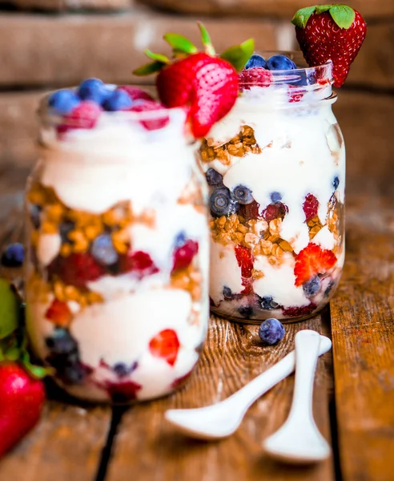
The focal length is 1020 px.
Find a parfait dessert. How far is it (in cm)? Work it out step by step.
Location: (125, 229)
Opposite edges: (99, 399), (173, 34)
Apparent size = √((173 - 99)² + (399 - 34)²) = 372 px
Real size ≈ 16.4 cm
Depth = focal length × real size / apparent size = 1020 × 16.4 / 372 = 45.0 cm
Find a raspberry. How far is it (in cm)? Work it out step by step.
Location: (76, 269)
Opposite edges: (48, 268), (104, 271)
Apparent size = √((104 - 48)² + (271 - 268)²) = 56 px
Real size ≈ 2.4 cm
Depth = focal length × real size / apparent size = 1020 × 2.4 / 56 = 43.7 cm
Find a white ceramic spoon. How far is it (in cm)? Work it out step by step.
Location: (235, 403)
Opposite edges: (183, 432), (329, 342)
Apparent size = √((329 - 183)² + (432 - 342)²) = 172 px
Real size ≈ 7.7 cm
Depth = focal length × real size / apparent size = 1020 × 7.7 / 172 = 45.7 cm
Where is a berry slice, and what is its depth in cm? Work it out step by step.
Location: (312, 263)
Opposite edges: (295, 275), (331, 251)
Apparent size = √((331 - 295)² + (275 - 251)²) = 43 px
Real size ≈ 2.3 cm
Depth = focal length × real size / apparent size = 1020 × 2.3 / 43 = 54.6 cm
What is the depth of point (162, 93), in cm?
46.1
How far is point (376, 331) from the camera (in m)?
0.54
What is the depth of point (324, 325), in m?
0.56
